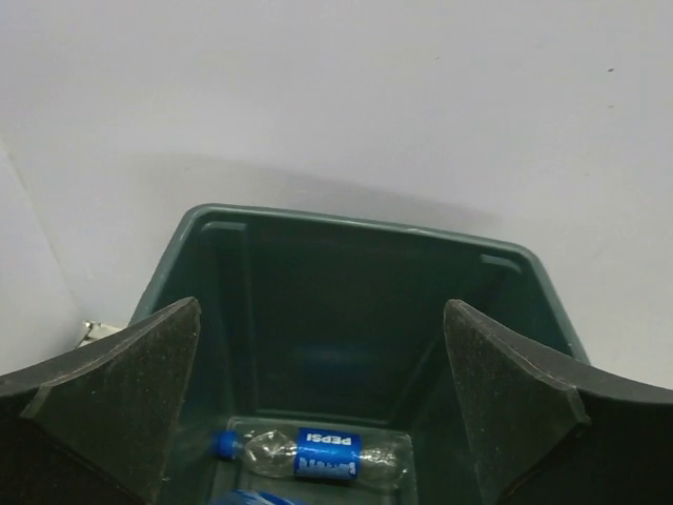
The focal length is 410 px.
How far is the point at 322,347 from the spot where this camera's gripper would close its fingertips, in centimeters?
33.6

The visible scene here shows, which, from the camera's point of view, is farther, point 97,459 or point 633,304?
point 633,304

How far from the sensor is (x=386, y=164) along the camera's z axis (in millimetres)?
400

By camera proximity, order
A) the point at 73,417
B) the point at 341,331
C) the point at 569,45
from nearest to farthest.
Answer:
the point at 73,417, the point at 569,45, the point at 341,331

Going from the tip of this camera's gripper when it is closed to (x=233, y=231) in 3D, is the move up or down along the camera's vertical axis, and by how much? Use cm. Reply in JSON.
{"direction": "up", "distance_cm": 4.2}

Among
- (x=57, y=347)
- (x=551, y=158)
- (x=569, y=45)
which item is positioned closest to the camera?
(x=569, y=45)

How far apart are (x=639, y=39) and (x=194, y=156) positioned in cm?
39.6

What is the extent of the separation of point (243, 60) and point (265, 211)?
13.2 cm

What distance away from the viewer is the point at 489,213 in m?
0.418

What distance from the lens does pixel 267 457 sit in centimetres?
49.9

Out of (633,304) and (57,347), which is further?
(57,347)

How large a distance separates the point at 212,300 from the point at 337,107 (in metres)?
0.209

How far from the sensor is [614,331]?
1.630ft

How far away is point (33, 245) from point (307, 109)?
398 millimetres

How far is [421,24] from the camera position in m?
0.319

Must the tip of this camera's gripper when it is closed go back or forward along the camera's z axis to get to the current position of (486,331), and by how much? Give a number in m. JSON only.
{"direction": "back", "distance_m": 0.040}

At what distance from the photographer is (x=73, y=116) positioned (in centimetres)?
40.7

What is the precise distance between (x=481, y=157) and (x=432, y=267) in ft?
0.367

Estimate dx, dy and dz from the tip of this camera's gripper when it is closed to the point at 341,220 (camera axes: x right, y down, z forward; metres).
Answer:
(0.008, -0.052, 0.217)

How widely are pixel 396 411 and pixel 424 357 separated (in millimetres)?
111

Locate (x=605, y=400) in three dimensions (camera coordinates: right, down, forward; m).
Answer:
(0.039, 0.021, 0.060)

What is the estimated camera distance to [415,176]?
403 mm

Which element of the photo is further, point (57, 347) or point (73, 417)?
point (57, 347)

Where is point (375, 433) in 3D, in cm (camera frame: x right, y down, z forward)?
(4.9, 24.2, 56.5)

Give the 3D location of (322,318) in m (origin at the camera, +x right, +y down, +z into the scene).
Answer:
(-0.019, 0.065, 0.442)

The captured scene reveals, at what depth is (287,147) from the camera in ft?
1.315

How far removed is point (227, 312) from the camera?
416mm
